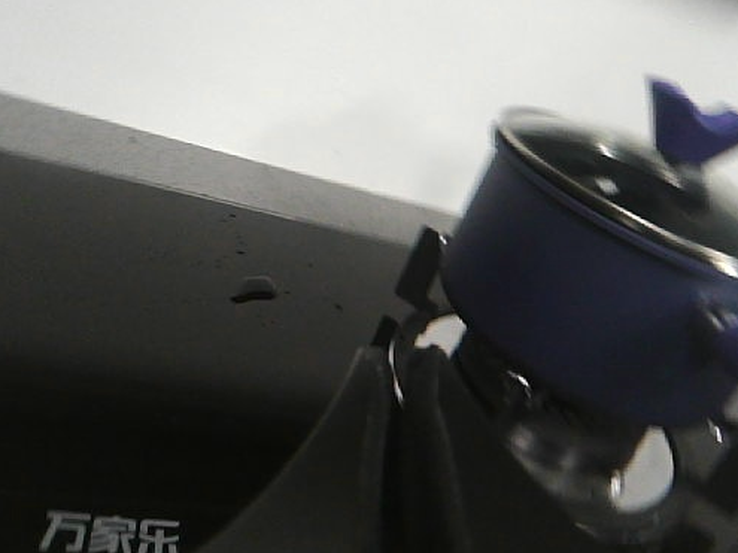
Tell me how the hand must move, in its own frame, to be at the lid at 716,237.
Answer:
Right 12.7cm, down 4.8cm, forward 17.0cm
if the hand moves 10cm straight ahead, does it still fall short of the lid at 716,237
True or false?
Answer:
True
